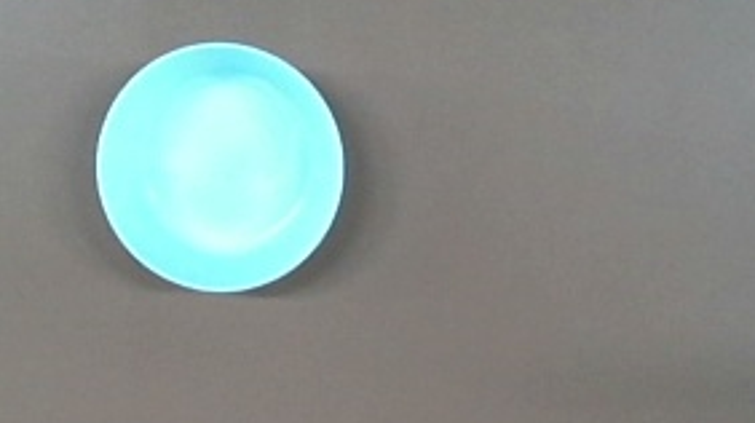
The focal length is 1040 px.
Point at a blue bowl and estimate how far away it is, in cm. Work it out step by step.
Location: (223, 172)
Edge pixels: (95, 168), (346, 168)
Span in the image = 346 - 95 = 251 px
Physical span ≈ 12.3 cm
Distance from the camera = focal length × physical span / span in the image = 1040 × 12.3 / 251 = 51.0 cm
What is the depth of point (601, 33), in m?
0.52
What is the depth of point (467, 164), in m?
0.54
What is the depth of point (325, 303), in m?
0.56
